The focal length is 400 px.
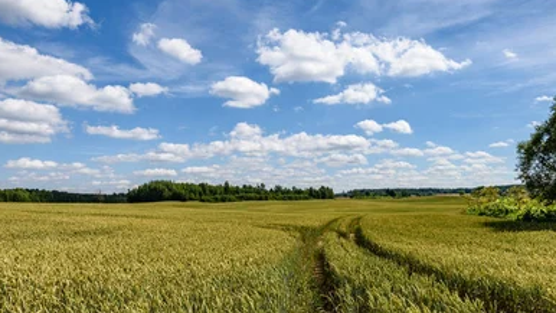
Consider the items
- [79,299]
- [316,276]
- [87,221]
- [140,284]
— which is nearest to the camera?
[79,299]

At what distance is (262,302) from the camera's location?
6.60 meters

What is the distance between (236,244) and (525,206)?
43097 mm

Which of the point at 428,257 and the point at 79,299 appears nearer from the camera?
the point at 79,299

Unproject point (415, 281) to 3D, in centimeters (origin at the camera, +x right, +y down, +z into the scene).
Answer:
(297, 270, 813)

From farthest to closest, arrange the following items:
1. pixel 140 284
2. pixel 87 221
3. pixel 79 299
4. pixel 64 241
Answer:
pixel 87 221 → pixel 64 241 → pixel 140 284 → pixel 79 299

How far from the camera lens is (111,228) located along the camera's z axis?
30.1 m

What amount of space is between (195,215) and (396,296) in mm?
50562

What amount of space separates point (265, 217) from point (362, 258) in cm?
3884

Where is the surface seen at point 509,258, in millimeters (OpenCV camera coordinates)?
(7208, 3187, 11571)

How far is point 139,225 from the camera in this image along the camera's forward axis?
32659 millimetres

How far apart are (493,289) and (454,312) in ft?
10.7

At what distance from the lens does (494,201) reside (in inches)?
2619

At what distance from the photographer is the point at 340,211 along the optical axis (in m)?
73.4

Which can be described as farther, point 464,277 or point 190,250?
point 190,250

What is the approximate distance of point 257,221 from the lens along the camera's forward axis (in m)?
44.0

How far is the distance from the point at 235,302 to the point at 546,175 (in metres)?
34.1

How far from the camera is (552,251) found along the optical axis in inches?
555

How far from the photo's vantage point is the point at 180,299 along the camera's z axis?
620 centimetres

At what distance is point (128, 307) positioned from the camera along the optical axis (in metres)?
5.80

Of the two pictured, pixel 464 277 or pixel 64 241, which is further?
pixel 64 241

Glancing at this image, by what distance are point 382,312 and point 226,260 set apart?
741cm

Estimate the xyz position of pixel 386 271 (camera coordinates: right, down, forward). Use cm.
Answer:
(286, 303, 999)
